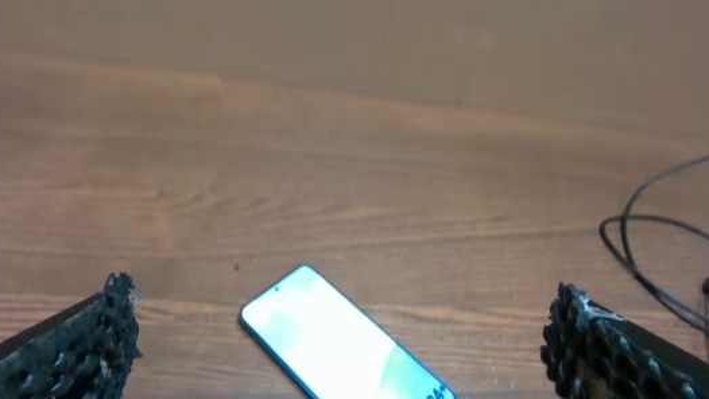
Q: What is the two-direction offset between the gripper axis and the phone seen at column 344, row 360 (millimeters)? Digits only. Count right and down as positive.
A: -2, 197
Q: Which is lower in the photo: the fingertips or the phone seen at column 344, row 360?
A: the phone seen at column 344, row 360
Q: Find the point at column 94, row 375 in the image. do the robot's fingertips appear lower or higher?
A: higher
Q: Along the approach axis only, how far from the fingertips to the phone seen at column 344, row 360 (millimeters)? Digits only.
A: 147
